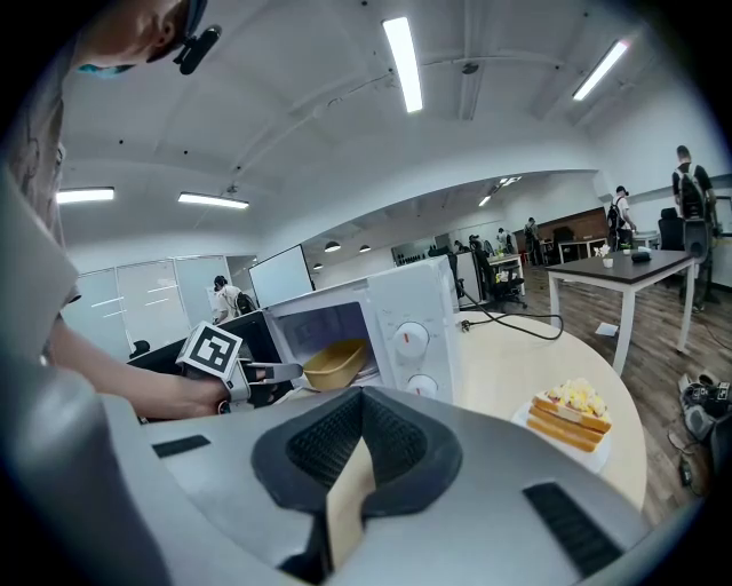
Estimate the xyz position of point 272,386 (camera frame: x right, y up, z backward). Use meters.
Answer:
(-0.158, -0.148, -0.252)

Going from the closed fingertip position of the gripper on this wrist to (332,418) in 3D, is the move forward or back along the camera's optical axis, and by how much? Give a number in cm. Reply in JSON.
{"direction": "back", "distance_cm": 3.0}

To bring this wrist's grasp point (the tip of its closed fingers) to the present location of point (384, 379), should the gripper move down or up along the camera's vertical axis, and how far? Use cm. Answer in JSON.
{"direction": "down", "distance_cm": 8.3}

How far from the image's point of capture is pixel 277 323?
41.4cm

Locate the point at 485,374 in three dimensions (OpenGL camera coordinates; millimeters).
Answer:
(247, -159, -302)

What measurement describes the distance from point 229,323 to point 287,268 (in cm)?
223.4

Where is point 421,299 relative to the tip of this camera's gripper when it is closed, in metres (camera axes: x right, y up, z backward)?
(0.066, 0.052, -0.075)

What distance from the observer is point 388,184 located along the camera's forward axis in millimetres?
2604

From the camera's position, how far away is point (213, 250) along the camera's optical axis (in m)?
2.69

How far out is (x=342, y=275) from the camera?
15.440 ft

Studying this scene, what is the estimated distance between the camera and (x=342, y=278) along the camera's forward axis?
4.72 metres

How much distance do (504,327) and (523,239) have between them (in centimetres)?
477.3

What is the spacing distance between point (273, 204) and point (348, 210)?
1.81 m

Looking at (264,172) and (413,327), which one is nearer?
(413,327)

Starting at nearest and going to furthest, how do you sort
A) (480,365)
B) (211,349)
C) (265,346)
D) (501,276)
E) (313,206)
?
(211,349) → (480,365) → (265,346) → (501,276) → (313,206)

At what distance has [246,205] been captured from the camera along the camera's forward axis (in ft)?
7.60

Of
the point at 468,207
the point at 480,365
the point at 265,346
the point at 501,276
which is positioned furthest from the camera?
the point at 468,207

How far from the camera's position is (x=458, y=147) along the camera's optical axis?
2.11m

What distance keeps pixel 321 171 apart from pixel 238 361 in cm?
368.3

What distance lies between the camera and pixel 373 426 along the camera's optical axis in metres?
0.09

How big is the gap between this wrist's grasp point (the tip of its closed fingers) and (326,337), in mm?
502

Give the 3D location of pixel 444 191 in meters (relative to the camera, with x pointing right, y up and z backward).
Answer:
(1.308, 1.799, -2.503)

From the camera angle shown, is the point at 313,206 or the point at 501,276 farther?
the point at 313,206

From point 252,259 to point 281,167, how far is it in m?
2.15

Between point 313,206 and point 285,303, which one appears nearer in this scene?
point 285,303

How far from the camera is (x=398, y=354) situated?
20.9 cm

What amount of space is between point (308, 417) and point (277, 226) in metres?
4.17
